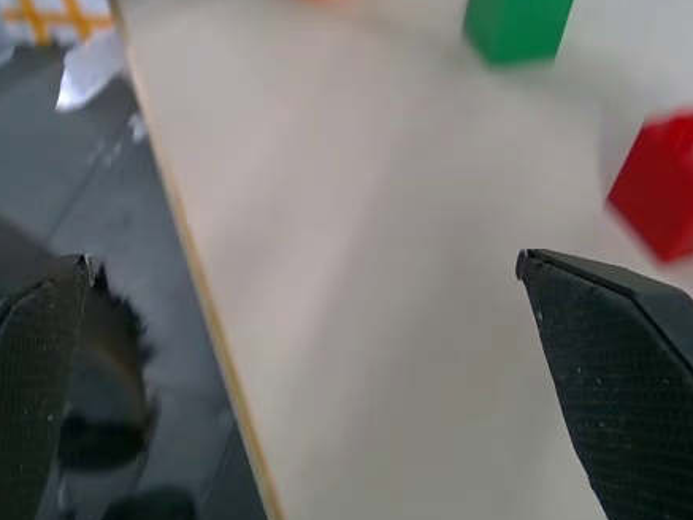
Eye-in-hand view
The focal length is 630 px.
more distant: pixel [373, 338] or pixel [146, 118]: Pixel [146, 118]
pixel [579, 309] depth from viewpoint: 9 centimeters
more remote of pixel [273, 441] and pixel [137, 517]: Pixel [137, 517]
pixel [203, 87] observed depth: 26 centimeters
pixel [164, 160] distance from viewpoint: 24 centimeters
